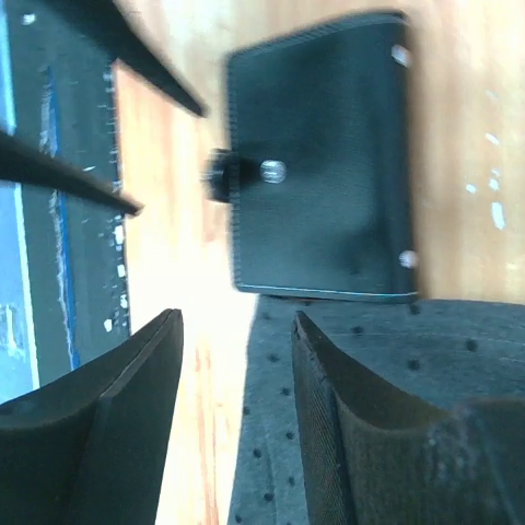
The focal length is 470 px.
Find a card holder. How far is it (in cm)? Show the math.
Pixel: (308, 175)
Opposite edges: (306, 30), (316, 298)
Apparent span = √((316 - 306)² + (298 - 30)²) = 268 px
Physical span ≈ 10.4 cm
Depth = focal length × physical span / apparent span = 470 × 10.4 / 268 = 18.2 cm
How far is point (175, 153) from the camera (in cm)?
26.0
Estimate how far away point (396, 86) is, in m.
0.166
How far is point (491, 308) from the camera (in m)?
0.165
